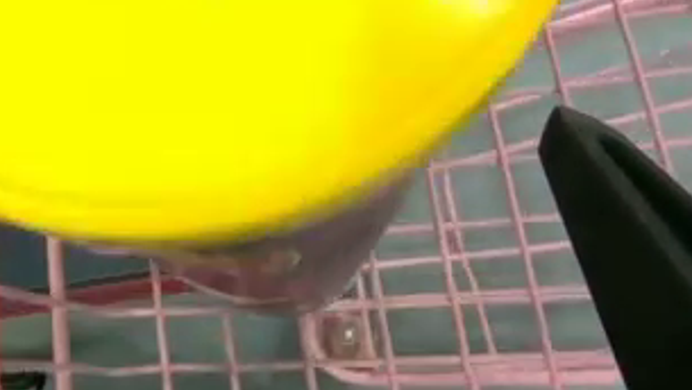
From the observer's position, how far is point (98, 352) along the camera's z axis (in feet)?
3.003

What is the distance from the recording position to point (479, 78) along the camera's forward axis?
2.06 inches

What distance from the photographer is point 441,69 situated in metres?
0.052

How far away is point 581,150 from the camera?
0.388 feet

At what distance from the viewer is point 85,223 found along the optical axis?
0.052 meters

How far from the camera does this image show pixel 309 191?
2.05 inches

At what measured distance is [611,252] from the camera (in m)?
0.110

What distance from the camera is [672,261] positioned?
0.097m
